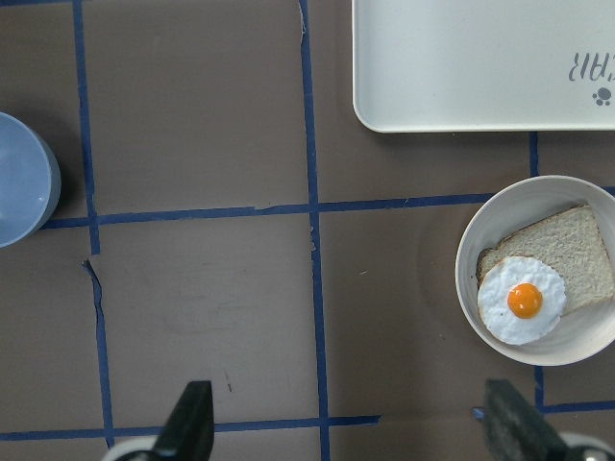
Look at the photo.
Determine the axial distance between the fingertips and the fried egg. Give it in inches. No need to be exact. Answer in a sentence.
In the pointing direction, the distance still to close between the jaws and the fried egg is 12 in.
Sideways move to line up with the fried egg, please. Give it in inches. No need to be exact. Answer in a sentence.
The side offset from the fingertips to the fried egg works out to 8 in right.
